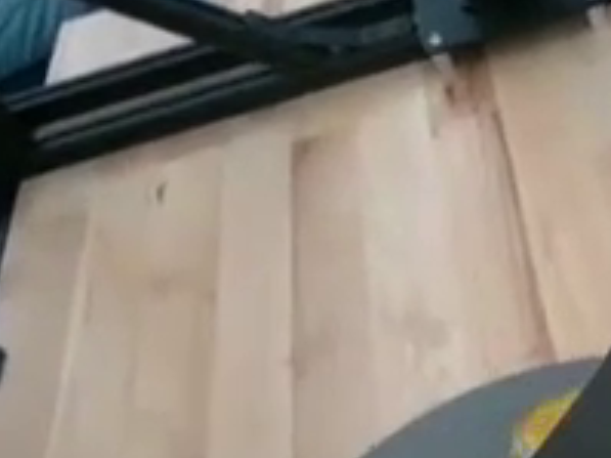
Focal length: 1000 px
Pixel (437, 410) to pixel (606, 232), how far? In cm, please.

They're about 13.4cm apart.

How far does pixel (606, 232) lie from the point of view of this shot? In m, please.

0.521m or so.

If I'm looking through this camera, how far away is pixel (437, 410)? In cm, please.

It's 48.9cm away.

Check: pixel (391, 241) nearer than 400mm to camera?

No.

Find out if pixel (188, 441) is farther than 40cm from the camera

Yes.

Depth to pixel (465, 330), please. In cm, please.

I'd say 51.6cm.

